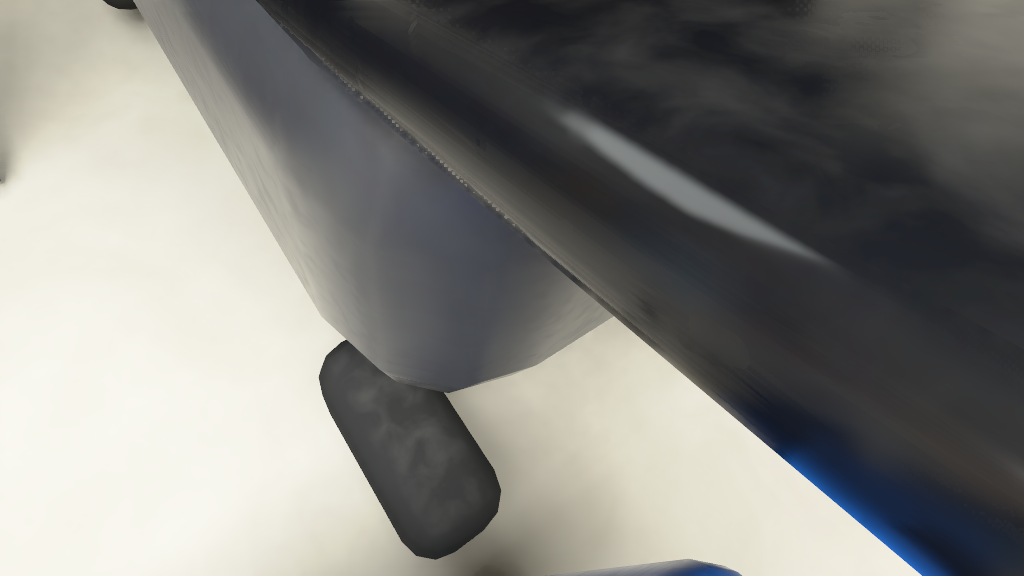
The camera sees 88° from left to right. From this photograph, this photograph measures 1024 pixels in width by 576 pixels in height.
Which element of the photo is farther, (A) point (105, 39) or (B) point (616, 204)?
(A) point (105, 39)

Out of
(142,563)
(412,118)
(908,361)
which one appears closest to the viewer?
(908,361)

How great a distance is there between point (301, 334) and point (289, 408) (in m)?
0.158

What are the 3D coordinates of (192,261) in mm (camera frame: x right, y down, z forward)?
(-690, -57, 1147)

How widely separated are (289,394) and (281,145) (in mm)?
783

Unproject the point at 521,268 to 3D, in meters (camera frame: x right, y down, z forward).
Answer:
(0.007, -0.014, 0.393)

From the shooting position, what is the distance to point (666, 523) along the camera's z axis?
1049 mm

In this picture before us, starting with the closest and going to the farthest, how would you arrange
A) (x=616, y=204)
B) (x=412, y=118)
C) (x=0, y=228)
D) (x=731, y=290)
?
(x=731, y=290) < (x=616, y=204) < (x=412, y=118) < (x=0, y=228)

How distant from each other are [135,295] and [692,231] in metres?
1.255

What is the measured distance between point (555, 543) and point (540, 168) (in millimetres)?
975

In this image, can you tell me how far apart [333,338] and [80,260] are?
1.797ft

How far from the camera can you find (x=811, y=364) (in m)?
0.119

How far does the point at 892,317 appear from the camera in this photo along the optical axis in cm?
11.0

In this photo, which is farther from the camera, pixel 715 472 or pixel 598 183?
pixel 715 472

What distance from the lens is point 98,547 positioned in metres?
0.871

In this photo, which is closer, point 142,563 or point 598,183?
point 598,183

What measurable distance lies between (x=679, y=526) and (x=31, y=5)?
2.074 m

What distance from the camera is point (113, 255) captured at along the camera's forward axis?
3.682 feet

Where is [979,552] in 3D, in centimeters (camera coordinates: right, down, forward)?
(9.0, 5.1, 10.2)

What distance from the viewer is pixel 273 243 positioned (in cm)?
120.2

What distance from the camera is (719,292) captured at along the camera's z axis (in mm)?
133

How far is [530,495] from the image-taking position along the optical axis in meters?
1.030

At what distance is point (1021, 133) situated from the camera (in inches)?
5.56
